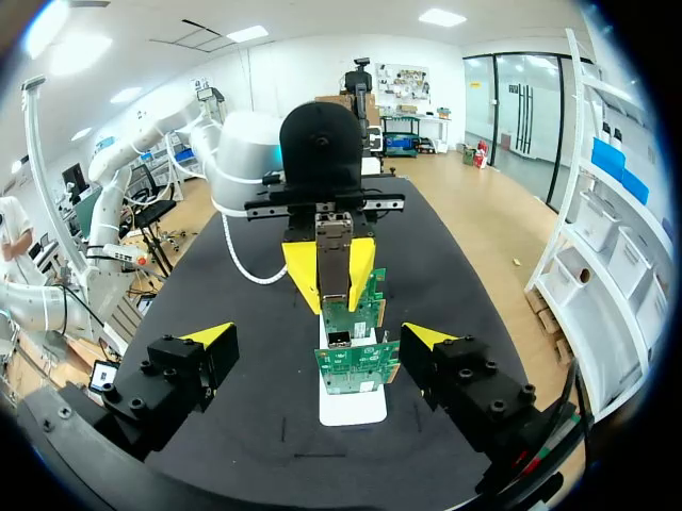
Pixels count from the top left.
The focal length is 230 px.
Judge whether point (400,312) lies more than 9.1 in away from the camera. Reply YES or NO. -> YES
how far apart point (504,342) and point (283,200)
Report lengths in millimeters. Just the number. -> 362
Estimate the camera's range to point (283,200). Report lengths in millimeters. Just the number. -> 185
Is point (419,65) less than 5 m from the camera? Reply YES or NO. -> YES
